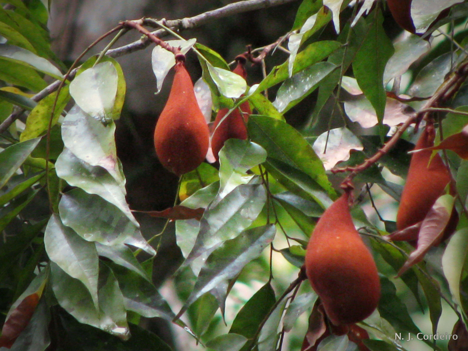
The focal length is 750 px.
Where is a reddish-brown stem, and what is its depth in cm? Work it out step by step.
Position in the image: (377, 154)
Opposite edges: (341, 183), (415, 120)
Size in the image = √((415 - 341)² + (183 - 120)²) = 97 px
Actual size ≈ 5.6 cm
Distance = focal length · actual size / size in the image = 750 · 5.6 / 97 = 43.3 cm
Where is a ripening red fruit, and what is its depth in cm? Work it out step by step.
Position in the image: (341, 267)
Opposite edges: (329, 207), (354, 322)
Size in the image = √((354 - 329)² + (322 - 207)²) = 118 px
Actual size ≈ 6.4 cm
Distance = focal length · actual size / size in the image = 750 · 6.4 / 118 = 40.7 cm
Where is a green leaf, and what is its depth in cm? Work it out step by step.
Position in the image: (374, 62)
Opposite edges: (376, 6), (378, 121)
Size in the image = √((378 - 376)² + (121 - 6)²) = 115 px
Actual size ≈ 8.5 cm
Distance = focal length · actual size / size in the image = 750 · 8.5 / 115 = 55.4 cm
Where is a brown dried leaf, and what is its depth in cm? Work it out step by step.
Position in the image: (430, 230)
Opposite edges: (399, 275), (451, 196)
Size in the image = √((451 - 399)² + (275 - 196)²) = 95 px
Actual size ≈ 5.3 cm
Distance = focal length · actual size / size in the image = 750 · 5.3 / 95 = 41.8 cm
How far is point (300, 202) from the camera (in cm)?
55.2
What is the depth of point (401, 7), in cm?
49.3
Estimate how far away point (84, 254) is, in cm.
49.3
